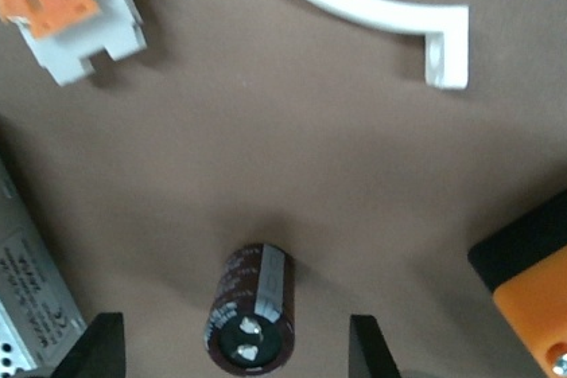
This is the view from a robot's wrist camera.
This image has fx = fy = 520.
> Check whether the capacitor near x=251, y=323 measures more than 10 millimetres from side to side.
Yes
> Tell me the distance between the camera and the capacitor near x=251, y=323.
163 millimetres or so.
